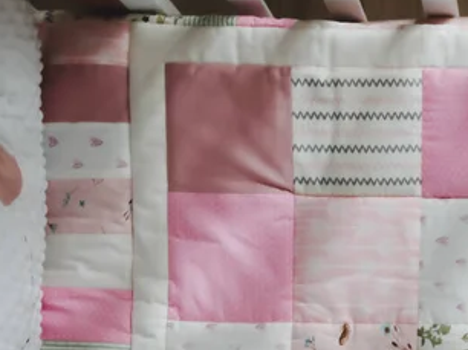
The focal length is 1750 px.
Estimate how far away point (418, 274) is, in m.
1.72
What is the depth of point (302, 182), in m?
1.74
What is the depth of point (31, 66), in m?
1.70
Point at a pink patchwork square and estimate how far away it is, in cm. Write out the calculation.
Position in the image: (230, 257)
Endpoints: (207, 194), (253, 321)
Span in pixels = sqrt((253 - 207)**2 + (321 - 194)**2) = 135 px
True span ~ 13.4 cm
Distance = focal length * true span / span in pixels = 1750 * 13.4 / 135 = 173.7 cm
